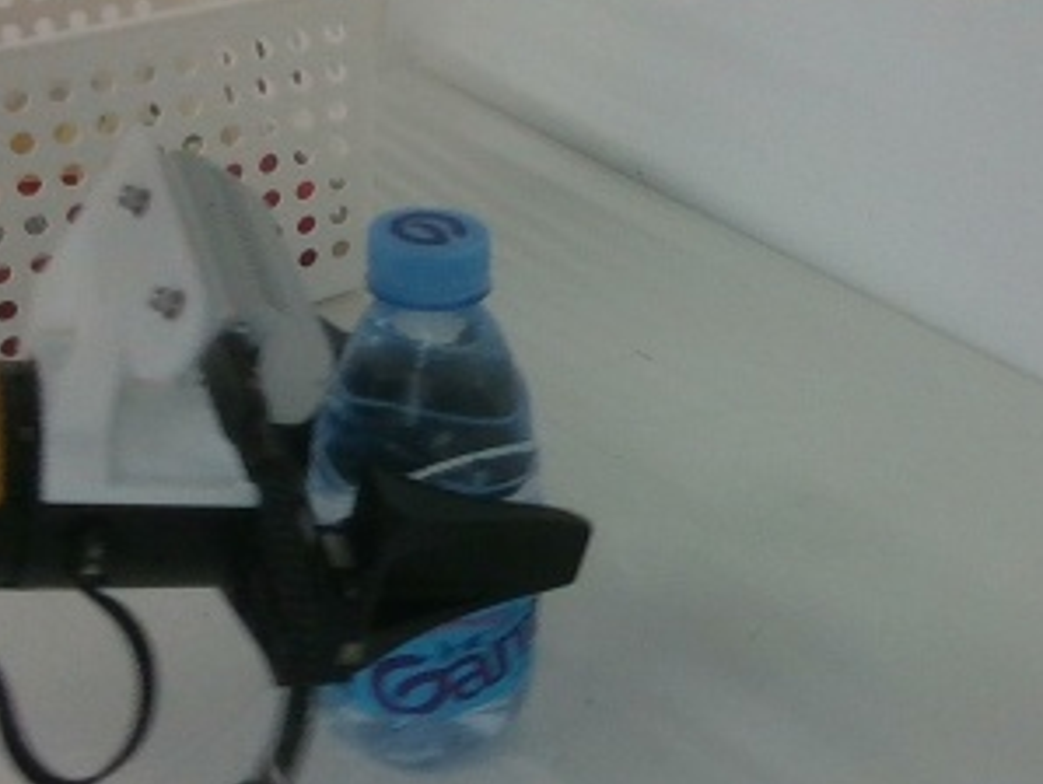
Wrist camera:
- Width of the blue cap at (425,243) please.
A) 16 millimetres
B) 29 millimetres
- B
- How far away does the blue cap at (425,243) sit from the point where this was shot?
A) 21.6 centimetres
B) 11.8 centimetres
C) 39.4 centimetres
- C
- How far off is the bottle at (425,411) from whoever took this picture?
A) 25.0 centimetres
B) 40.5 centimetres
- B
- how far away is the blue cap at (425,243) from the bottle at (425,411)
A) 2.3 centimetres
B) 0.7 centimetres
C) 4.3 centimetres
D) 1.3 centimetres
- C
